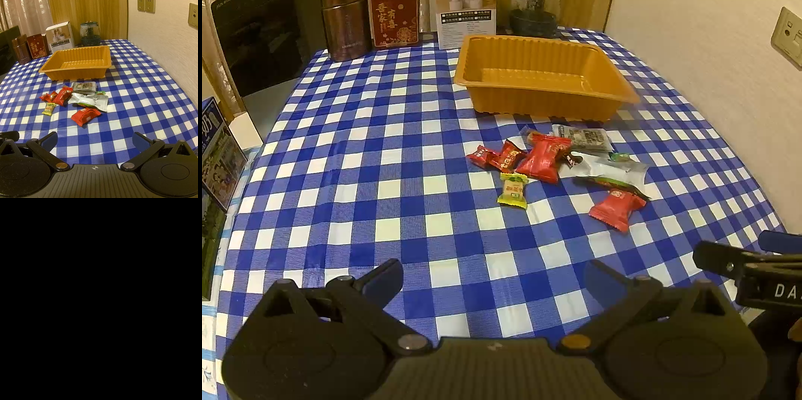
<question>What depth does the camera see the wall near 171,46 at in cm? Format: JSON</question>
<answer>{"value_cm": 36.6}</answer>
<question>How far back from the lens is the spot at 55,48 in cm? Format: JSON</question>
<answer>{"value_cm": 60.1}</answer>
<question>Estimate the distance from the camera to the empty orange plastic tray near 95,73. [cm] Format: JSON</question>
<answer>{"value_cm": 40.4}</answer>
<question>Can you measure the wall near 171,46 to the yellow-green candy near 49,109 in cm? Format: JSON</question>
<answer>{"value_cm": 52.4}</answer>
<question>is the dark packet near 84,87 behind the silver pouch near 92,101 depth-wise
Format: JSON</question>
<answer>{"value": true}</answer>
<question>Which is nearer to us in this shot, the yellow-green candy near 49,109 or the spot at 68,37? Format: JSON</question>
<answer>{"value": "yellow-green candy near 49,109"}</answer>
